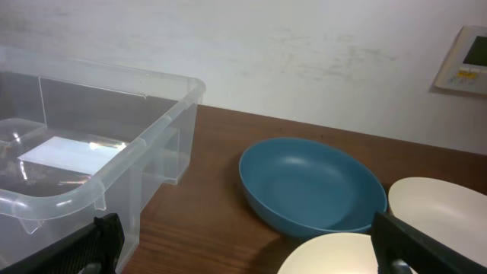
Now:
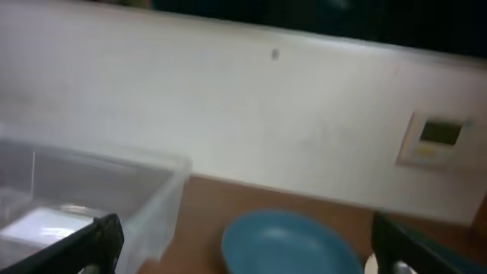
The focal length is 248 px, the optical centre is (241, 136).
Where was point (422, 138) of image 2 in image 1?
[466, 61]
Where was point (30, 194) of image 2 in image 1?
[43, 124]
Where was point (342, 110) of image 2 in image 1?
[374, 29]
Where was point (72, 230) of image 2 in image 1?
[89, 157]
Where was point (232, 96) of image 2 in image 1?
[247, 16]
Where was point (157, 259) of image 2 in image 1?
[175, 183]
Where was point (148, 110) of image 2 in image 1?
[155, 38]
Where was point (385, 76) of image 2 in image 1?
out of view
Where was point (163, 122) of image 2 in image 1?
[173, 51]
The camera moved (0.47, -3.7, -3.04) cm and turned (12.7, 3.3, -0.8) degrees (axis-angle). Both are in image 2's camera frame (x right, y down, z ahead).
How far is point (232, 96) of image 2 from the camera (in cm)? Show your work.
Same point in image 1: (247, 16)
Lens distortion: small
Without the rotation = (247, 16) rotated by (-12.7, -3.3, 0.8) degrees = (234, 78)
Parallax in y = 78 - 96 = -18 px
Pixels from centre = 78 - 136 = -58 px
Depth = (focal length × move down - pixels from centre × move ahead) / parallax = (248 × (-3.7) - (-58) × (-3.04)) / (-18) = (-917.6 - 176.32) / (-18) = -1093.92 / (-18) = 60.8 cm
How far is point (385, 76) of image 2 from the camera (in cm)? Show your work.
Same point in image 1: out of view, so can't triangulate
Depth by eye ≈ 54.2 cm
